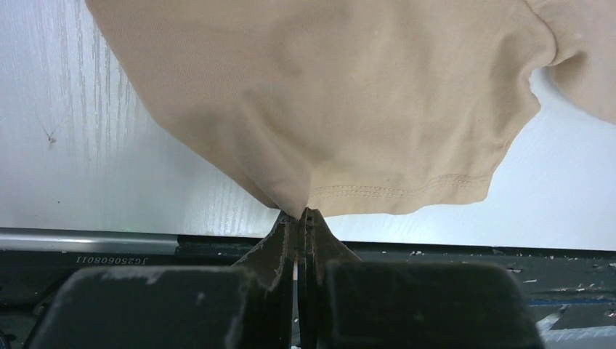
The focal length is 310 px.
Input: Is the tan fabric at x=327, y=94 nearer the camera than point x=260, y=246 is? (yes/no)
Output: no
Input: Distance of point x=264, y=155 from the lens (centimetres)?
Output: 14.3 centimetres
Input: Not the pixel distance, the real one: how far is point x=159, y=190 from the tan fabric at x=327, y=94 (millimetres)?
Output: 92 millimetres
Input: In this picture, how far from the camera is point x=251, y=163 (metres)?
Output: 0.144 metres
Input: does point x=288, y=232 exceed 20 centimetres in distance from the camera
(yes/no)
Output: no
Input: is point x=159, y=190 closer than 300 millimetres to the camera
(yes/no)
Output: yes
